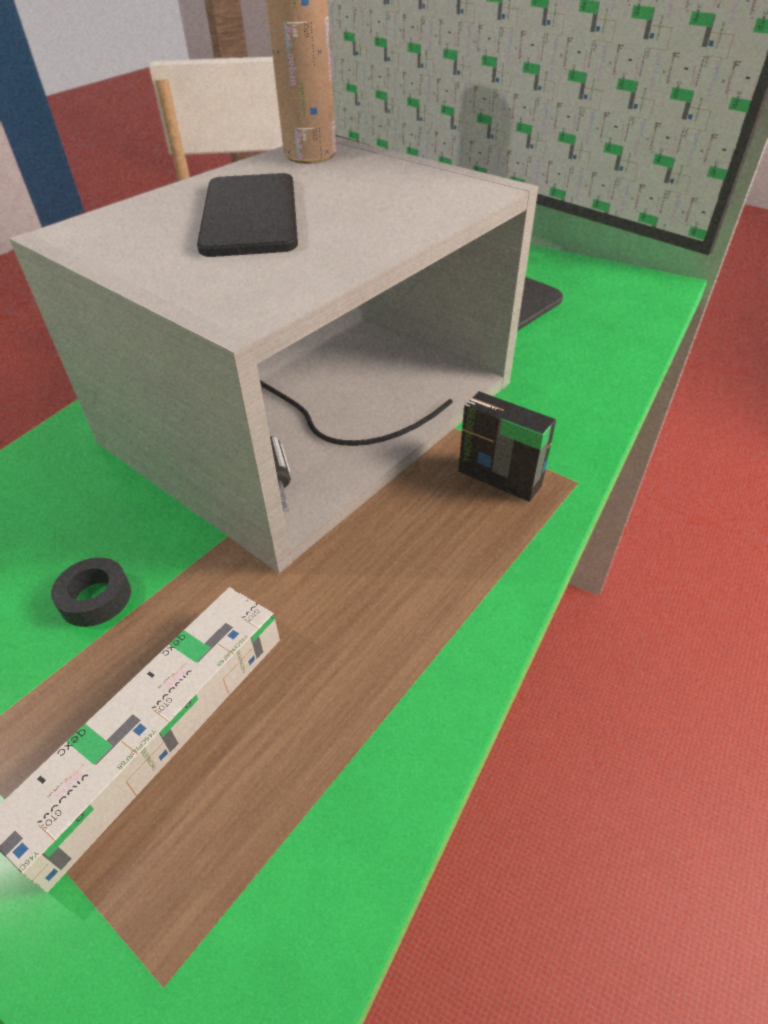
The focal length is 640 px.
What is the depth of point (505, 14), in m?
0.64
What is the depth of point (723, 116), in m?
0.56
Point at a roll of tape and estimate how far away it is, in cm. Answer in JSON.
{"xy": [84, 579], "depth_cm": 52.4}
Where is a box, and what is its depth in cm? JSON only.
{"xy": [131, 739], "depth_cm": 39.8}
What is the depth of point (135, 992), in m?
0.34
